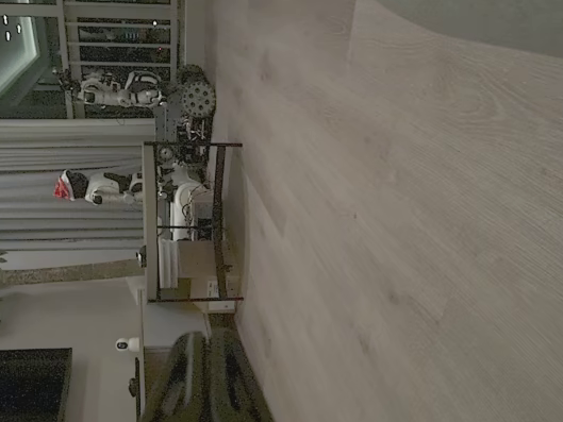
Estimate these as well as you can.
* **distance from camera to the surface at column 121, row 287:** 3.48 m
* **the surface at column 64, row 386 z distance from camera:** 2.65 m
* **viewer distance to the shelf rack seen at column 187, row 219:** 3.20 m
* **sensor-to-surface at column 528, row 397 distance:** 0.73 m
